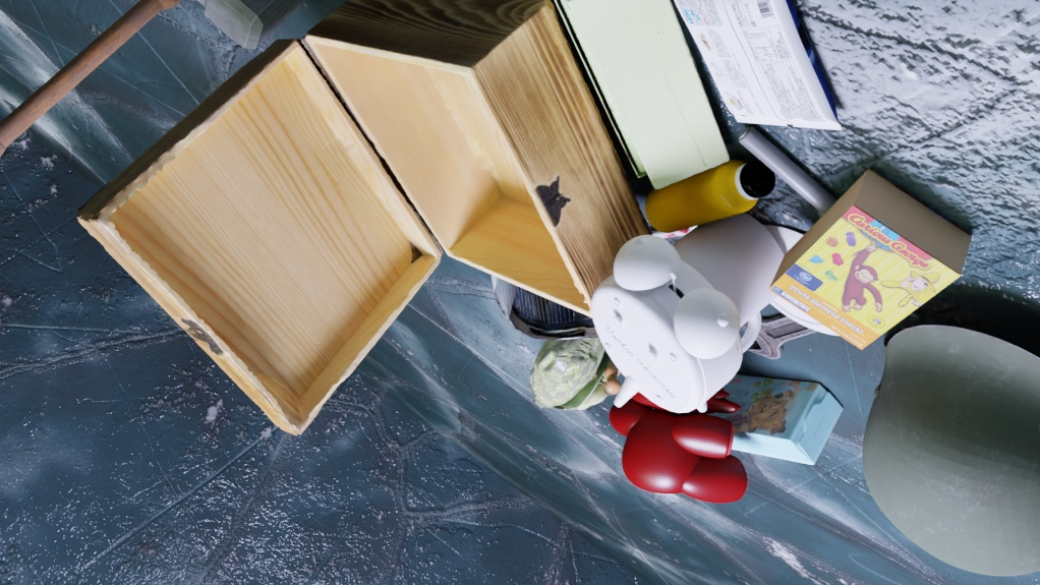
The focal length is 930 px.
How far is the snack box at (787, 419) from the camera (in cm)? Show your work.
Edge pixels: (725, 390), (842, 413)
Physical size ~ 13.4 cm
Size in the image = sqrt((842 - 725)**2 + (413 - 390)**2) = 119 px
Depth = focal length * physical size / size in the image = 930 * 13.4 / 119 = 104.7 cm
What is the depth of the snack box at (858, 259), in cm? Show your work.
Edge pixels: (915, 199), (828, 329)
Physical size ~ 11.6 cm
Size in the image = sqrt((915 - 828)**2 + (329 - 199)**2) = 156 px
Depth = focal length * physical size / size in the image = 930 * 11.6 / 156 = 69.2 cm
